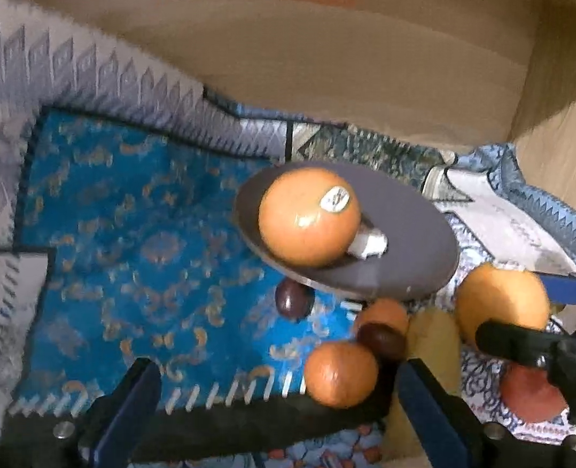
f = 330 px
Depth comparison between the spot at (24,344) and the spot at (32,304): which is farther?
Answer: The spot at (32,304).
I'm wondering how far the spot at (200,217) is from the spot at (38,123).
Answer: 151 millimeters.
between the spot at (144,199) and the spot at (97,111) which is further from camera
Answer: The spot at (144,199).
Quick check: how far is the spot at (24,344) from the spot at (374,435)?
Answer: 214 millimeters.
